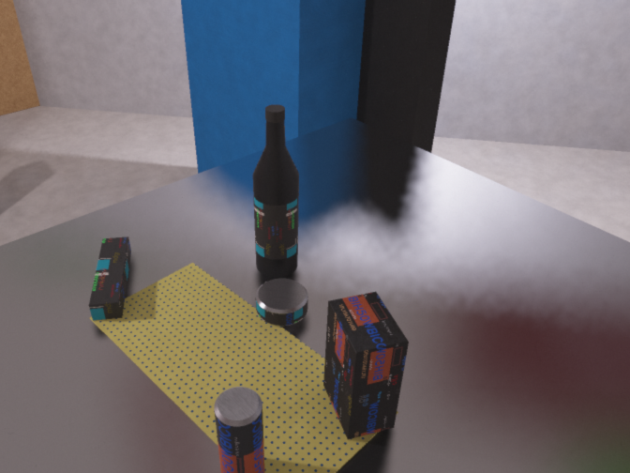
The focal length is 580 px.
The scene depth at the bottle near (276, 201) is 93.0cm.
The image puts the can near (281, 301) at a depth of 91.4cm.
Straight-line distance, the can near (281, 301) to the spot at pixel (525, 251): 49.0cm.
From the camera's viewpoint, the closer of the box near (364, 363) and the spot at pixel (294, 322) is the box near (364, 363).
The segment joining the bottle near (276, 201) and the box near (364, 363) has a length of 34.7cm.
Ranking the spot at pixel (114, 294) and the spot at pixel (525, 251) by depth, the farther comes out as the spot at pixel (525, 251).
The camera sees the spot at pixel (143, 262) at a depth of 104.4cm.
